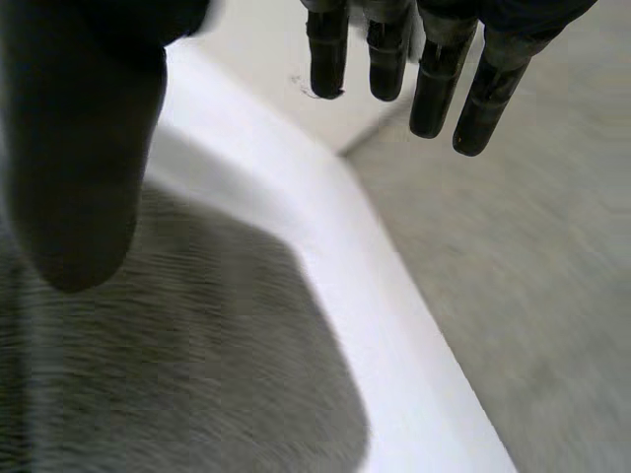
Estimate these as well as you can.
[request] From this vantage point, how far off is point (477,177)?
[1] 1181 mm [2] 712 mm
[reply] 2
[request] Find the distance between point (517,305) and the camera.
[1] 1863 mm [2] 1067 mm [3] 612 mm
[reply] 3
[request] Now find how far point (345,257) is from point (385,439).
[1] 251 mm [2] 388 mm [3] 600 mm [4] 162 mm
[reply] 1
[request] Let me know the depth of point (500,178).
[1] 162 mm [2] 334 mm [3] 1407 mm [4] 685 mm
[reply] 4
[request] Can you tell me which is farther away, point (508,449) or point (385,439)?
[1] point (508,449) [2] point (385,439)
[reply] 1
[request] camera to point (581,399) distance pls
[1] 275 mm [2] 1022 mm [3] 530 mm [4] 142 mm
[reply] 3
